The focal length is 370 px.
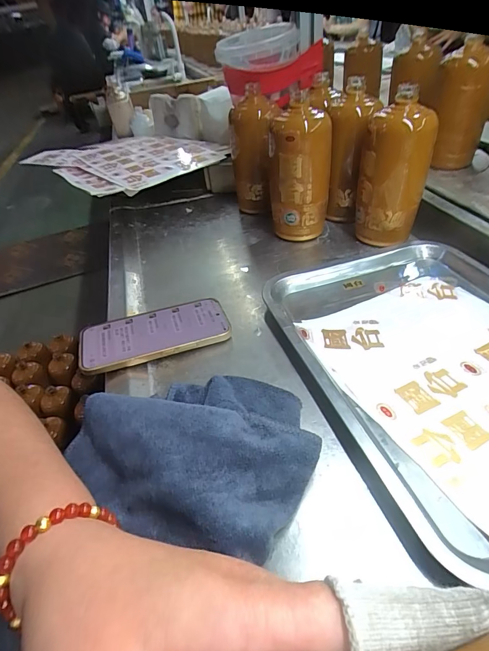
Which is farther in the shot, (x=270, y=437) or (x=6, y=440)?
(x=270, y=437)

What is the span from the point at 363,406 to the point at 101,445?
0.219m

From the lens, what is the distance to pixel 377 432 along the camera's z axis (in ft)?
1.000

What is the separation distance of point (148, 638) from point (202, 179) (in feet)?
2.382

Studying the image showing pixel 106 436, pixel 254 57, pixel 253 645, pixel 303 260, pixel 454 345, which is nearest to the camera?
pixel 253 645

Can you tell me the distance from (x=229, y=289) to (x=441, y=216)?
0.326m

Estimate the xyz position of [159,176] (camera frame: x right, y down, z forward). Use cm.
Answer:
(-14.6, -25.7, 64.2)

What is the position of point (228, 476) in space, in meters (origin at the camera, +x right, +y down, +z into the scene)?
(-0.010, 0.100, 0.246)

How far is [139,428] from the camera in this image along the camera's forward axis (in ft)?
0.898

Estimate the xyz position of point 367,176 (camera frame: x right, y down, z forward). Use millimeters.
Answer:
(163, -199, 497)

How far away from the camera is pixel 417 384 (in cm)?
34.0

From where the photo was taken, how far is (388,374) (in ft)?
1.151

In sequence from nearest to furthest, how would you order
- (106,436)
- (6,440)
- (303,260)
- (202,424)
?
(6,440) < (202,424) < (106,436) < (303,260)

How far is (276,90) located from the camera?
645 millimetres

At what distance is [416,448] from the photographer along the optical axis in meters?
0.291

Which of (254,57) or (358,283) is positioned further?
(254,57)

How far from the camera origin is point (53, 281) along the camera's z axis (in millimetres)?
2041

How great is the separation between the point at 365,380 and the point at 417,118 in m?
0.337

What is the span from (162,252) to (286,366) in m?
0.319

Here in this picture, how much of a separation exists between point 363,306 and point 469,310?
0.372ft

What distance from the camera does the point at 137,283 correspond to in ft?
1.683

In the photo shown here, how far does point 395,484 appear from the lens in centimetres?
27.2

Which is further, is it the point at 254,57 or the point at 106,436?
the point at 254,57
